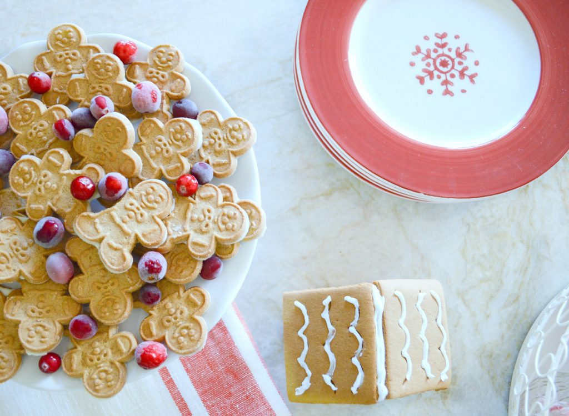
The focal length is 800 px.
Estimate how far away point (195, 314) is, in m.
0.487
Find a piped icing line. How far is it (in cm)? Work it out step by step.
Position in the image: (379, 341)
Edges: (374, 284), (383, 399)
Apparent size = √((383 - 374)² + (399 - 284)²) = 115 px
Physical size ≈ 7.3 cm
Distance = focal length · physical size / apparent size = 800 · 7.3 / 115 = 50.8 cm
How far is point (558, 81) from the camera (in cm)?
56.5
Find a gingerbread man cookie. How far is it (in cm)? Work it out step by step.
Position in the image: (128, 224)
Edges: (96, 246), (171, 191)
Apparent size = √((171 - 96)² + (246 - 191)²) = 93 px
Physical size ≈ 5.5 cm
Distance = focal length · physical size / apparent size = 800 · 5.5 / 93 = 47.3 cm
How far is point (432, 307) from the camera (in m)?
0.538
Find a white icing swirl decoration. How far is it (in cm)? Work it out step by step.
Position in the image: (304, 350)
Edges: (302, 304), (303, 391)
Apparent size = √((303 - 302)² + (391 - 304)²) = 87 px
Physical size ≈ 5.8 cm
Distance = focal length · physical size / apparent size = 800 · 5.8 / 87 = 53.3 cm
